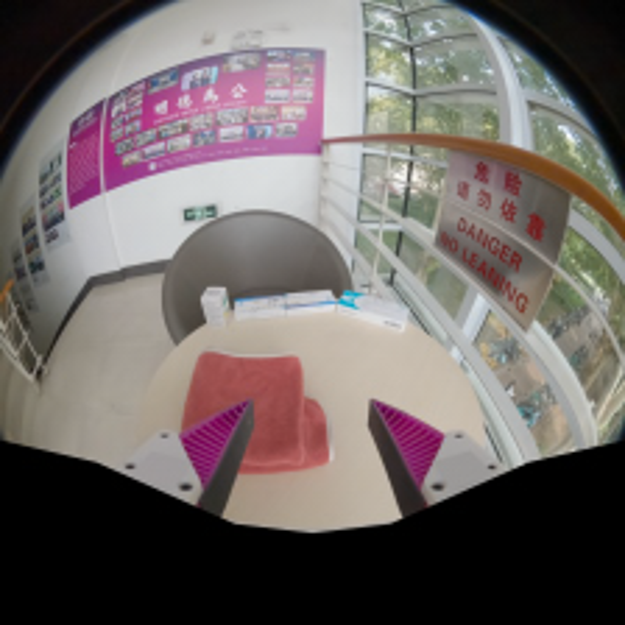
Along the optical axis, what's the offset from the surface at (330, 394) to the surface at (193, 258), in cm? Approximately 58.4 centimetres
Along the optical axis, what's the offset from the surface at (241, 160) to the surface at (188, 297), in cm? Approximately -84.5 centimetres
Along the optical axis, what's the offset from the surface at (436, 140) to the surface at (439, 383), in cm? Approximately -10.8 centimetres
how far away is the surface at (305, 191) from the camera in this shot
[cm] Approximately 205.3 centimetres
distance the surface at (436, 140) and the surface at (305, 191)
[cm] Approximately 173.2 centimetres
